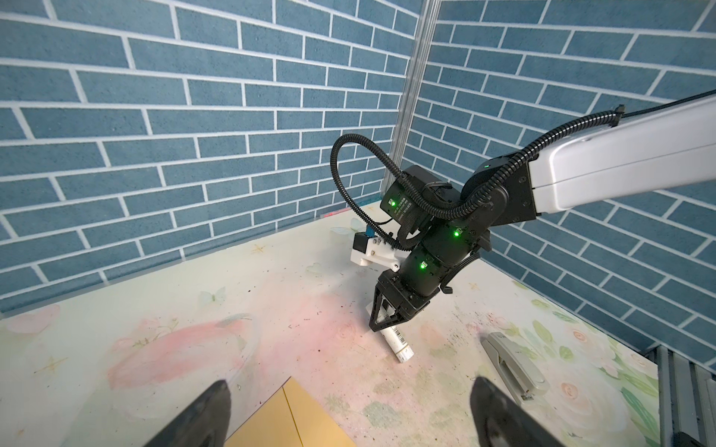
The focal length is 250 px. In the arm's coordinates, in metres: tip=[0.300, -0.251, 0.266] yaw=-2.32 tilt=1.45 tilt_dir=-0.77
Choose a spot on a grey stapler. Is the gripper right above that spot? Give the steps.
Grey stapler: at (525, 382)
Going straight down, the gripper lands: below the image
Offset right in the image ≈ 0.302 m
Offset up in the image ≈ 0.146 m
Image right, in the arm's axes = (cos(yaw), sin(yaw)) = (cos(-2.32), sin(-2.32)) = (-0.681, -0.732)
Image up, in the arm's axes = (-sin(yaw), cos(yaw)) = (0.732, -0.681)
Move = offset right × image right + offset up × image up = 0.302 × (-0.681, -0.732) + 0.146 × (0.732, -0.681) = (-0.099, -0.320) m
New position = tip + move = (0.300, -0.251) + (-0.099, -0.320) = (0.201, -0.571) m
Length of the move = √((-0.099)² + (-0.320)²) = 0.335 m
Lined up (within 0.02 m)? 0.335 ≥ 0.02, so no
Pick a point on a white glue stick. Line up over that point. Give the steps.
White glue stick: at (393, 337)
Going straight down, the gripper lands: below the image
Offset right in the image ≈ 0.115 m
Offset up in the image ≈ 0.205 m
Image right, in the arm's axes = (cos(yaw), sin(yaw)) = (cos(-2.32), sin(-2.32)) = (-0.681, -0.732)
Image up, in the arm's axes = (-sin(yaw), cos(yaw)) = (0.732, -0.681)
Move = offset right × image right + offset up × image up = 0.115 × (-0.681, -0.732) + 0.205 × (0.732, -0.681) = (0.072, -0.224) m
New position = tip + move = (0.300, -0.251) + (0.072, -0.224) = (0.372, -0.475) m
Length of the move = √(0.072² + (-0.224)²) = 0.235 m
Lined up before moving (within 0.02 m)? 0.235 ≥ 0.02, so no
